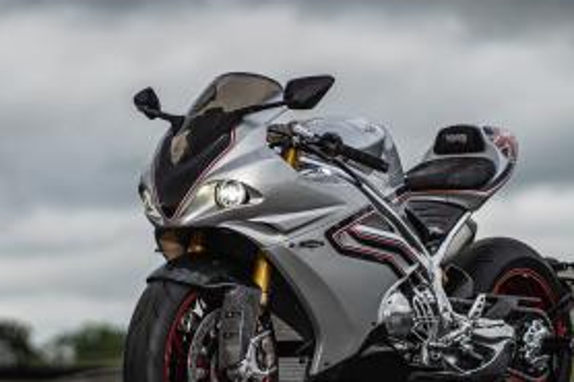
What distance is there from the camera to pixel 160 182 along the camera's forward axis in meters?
5.80

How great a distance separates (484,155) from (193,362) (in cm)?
226

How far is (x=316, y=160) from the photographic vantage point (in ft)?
20.5

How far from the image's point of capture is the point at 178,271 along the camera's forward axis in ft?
18.2

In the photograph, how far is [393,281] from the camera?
250 inches

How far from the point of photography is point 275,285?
601 centimetres

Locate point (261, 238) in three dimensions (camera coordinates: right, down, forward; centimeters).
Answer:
(-10, 18, 571)

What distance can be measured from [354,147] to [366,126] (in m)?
0.25

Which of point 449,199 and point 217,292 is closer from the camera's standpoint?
point 217,292

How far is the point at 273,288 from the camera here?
602 centimetres

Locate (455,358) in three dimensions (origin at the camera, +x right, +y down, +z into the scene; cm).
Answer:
(74, 73, 656)

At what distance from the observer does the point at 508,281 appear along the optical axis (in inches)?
287

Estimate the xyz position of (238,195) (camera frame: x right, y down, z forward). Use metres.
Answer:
(-0.18, 0.02, 5.67)

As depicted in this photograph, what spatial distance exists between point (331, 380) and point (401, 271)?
0.65m

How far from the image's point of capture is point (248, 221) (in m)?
5.72

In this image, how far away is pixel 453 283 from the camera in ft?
23.0

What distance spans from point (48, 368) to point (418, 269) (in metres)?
63.3

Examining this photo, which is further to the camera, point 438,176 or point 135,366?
point 438,176

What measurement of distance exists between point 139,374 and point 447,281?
2.09m

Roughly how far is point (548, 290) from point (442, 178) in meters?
0.81
